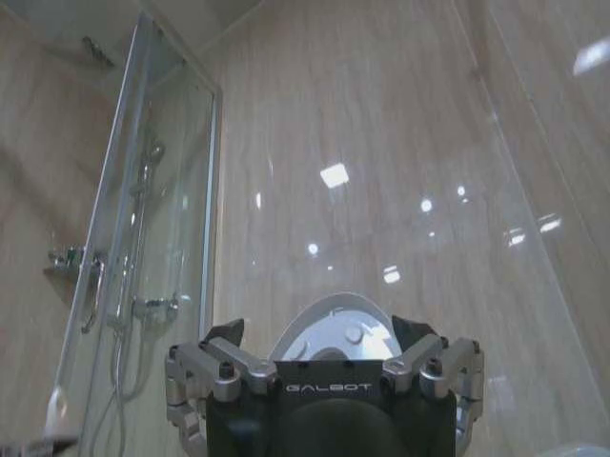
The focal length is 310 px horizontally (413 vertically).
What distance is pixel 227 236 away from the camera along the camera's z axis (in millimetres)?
1278

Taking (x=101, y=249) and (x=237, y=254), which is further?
(x=237, y=254)

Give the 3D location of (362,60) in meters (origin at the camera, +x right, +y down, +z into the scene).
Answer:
(0.205, -0.519, 1.218)

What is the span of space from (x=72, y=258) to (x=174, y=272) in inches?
29.70

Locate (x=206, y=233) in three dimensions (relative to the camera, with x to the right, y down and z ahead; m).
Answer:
(-0.437, -0.005, 1.287)

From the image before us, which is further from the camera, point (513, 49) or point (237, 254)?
point (237, 254)

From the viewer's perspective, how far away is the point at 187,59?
4.581 feet

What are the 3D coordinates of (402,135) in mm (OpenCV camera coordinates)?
(309, -252, 1038)

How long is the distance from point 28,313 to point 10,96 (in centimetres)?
78.9

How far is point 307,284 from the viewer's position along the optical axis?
1.042 meters

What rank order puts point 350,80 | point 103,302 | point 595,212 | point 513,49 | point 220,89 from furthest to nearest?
point 220,89 → point 350,80 → point 103,302 → point 513,49 → point 595,212

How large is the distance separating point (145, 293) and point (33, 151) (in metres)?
1.056

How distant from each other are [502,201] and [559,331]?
0.906 ft

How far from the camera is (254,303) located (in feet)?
3.662

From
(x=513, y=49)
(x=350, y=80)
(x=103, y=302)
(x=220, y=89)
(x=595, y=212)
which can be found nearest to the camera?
(x=595, y=212)

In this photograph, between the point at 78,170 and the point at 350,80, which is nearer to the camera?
the point at 350,80

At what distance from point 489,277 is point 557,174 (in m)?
0.239

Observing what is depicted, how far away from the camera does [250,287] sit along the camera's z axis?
3.777ft

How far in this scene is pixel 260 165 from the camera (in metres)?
1.311

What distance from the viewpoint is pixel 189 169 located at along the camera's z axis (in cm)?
131.3

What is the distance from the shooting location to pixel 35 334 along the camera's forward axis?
4.450 feet

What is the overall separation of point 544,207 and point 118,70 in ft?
6.281

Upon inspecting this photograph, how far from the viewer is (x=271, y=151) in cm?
130.7
